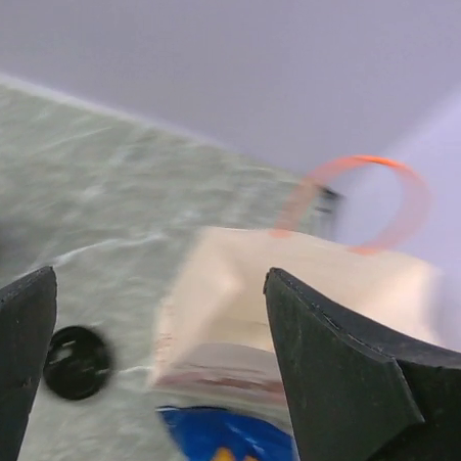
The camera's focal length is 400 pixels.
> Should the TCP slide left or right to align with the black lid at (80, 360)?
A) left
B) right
A
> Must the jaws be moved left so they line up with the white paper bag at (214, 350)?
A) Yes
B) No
B
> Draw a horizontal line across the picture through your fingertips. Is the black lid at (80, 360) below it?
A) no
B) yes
B
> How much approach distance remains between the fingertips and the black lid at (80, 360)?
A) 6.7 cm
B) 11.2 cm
B
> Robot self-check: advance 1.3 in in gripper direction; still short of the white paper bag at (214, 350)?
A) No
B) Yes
B
